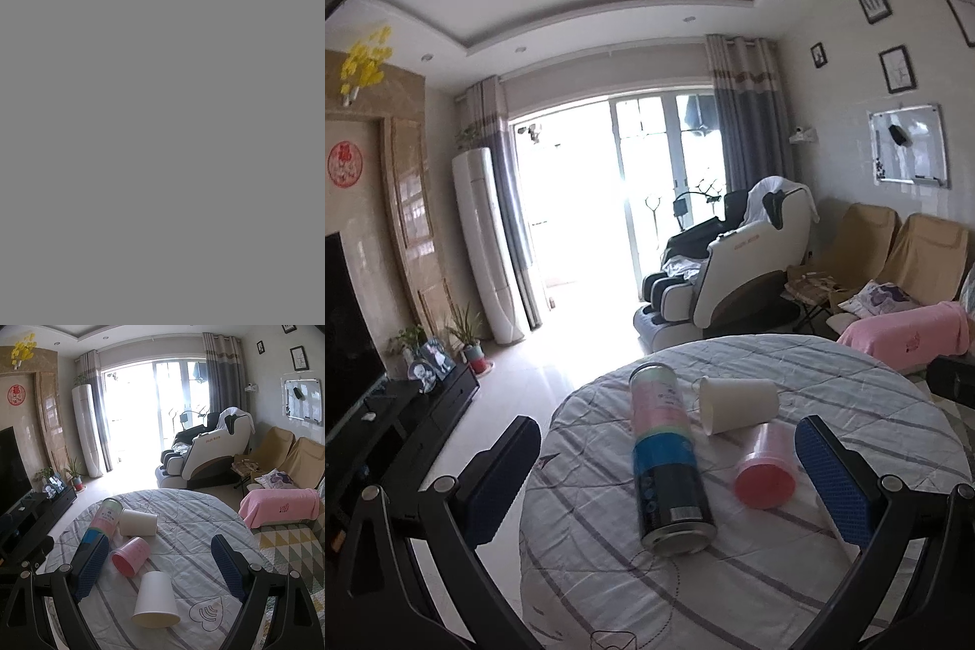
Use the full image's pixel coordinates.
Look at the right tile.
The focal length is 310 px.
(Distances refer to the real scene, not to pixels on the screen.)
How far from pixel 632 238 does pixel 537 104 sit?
1.587 metres

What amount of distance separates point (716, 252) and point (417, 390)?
1.757m

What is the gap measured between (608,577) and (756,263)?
1.777 meters

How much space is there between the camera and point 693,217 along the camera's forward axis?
225.4cm

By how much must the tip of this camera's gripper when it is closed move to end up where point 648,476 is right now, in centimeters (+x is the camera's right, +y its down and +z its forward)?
(-0.8, 9.3, 11.3)

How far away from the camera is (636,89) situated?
6.837 ft

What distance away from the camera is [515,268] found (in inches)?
98.45

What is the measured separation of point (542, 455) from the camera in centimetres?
35.2

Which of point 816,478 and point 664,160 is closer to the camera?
point 816,478

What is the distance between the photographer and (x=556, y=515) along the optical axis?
0.868ft

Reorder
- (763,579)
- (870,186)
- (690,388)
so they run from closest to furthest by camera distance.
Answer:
(763,579), (690,388), (870,186)

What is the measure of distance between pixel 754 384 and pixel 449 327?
223.5 cm

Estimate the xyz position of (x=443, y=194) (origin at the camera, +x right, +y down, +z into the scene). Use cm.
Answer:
(-167.6, -105.0, 192.3)

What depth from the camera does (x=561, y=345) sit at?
7.476 ft

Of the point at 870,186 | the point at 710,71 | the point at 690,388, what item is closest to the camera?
the point at 690,388

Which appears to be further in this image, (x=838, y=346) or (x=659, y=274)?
(x=659, y=274)

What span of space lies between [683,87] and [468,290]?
8.376 feet

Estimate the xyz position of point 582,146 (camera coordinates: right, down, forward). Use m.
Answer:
(-0.708, -1.810, 2.715)

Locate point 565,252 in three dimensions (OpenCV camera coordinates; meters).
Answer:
(-0.899, -0.771, 3.159)

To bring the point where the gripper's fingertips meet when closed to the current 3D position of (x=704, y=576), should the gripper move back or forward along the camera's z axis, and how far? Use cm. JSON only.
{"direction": "forward", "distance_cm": 5.8}

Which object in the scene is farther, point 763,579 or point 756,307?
point 756,307

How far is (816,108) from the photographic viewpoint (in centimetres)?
166.5

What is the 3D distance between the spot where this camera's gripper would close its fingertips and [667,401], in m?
0.206

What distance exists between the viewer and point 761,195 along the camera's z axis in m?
1.970

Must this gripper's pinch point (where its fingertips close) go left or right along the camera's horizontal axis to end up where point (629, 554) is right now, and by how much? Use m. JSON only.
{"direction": "left", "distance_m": 0.027}

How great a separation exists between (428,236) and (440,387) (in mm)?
1067

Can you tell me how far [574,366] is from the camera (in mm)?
1953
